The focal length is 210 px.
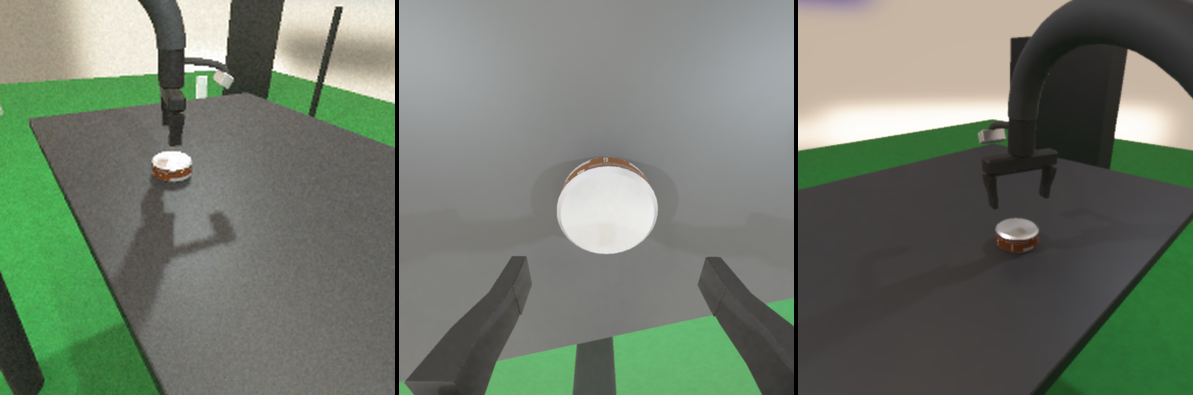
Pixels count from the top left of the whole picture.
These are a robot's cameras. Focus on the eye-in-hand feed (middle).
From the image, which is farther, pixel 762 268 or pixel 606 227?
pixel 762 268

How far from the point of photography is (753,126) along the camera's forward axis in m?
0.175

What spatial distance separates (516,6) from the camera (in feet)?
0.465

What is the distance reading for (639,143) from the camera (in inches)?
7.16

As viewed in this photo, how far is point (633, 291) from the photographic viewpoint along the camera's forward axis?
263 millimetres

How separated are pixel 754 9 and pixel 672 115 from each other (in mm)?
80

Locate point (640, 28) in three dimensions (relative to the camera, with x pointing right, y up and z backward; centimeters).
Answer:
(3.1, 11.8, -14.6)

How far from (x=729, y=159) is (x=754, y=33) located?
90 millimetres

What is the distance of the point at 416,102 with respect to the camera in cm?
16.8

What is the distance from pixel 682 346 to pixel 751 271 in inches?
70.21

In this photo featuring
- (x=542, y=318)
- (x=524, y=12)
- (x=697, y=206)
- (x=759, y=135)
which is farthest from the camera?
(x=542, y=318)

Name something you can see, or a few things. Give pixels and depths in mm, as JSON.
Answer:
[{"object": "can", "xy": [606, 206], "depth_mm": 170}]

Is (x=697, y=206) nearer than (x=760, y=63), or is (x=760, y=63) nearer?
(x=760, y=63)

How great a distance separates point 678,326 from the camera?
1.502 m

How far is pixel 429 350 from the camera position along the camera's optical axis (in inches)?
12.73

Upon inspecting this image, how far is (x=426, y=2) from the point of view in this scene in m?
0.141

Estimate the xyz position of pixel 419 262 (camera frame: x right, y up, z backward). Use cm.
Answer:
(-20.5, -7.6, -24.4)

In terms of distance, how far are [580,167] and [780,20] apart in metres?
0.172
